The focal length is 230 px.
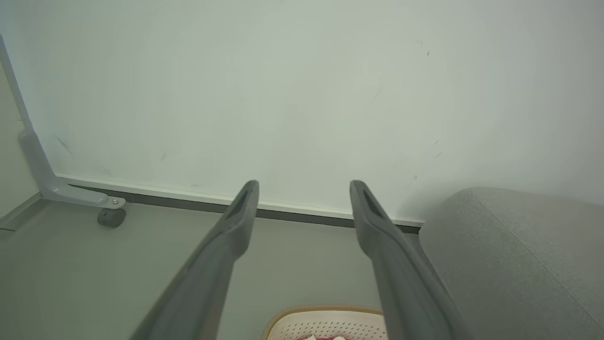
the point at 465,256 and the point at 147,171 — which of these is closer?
the point at 465,256

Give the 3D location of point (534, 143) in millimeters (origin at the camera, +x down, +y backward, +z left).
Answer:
(-117, -679, -723)

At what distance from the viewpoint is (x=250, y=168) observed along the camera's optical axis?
0.659 metres

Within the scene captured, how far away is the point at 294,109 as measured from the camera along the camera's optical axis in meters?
0.573

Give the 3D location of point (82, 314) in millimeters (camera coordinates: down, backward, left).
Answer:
(276, -435, 455)

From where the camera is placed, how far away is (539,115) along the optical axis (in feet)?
2.059

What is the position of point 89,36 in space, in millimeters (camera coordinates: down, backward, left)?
(-305, -447, 453)

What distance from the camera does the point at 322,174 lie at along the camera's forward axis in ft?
2.264

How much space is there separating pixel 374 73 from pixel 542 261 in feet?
1.712

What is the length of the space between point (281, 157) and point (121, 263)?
0.484 meters

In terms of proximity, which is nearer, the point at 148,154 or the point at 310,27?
the point at 310,27

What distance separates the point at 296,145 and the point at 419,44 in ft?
1.235

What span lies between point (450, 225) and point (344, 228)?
13.20 inches

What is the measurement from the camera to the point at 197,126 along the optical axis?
0.578 metres

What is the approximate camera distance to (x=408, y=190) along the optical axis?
750 mm

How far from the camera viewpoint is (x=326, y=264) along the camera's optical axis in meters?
0.681

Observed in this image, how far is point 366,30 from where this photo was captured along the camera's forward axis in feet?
1.602

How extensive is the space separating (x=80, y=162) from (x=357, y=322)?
829 millimetres

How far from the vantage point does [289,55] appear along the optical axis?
19.89 inches

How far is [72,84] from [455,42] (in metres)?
0.897

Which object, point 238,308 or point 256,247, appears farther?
point 256,247
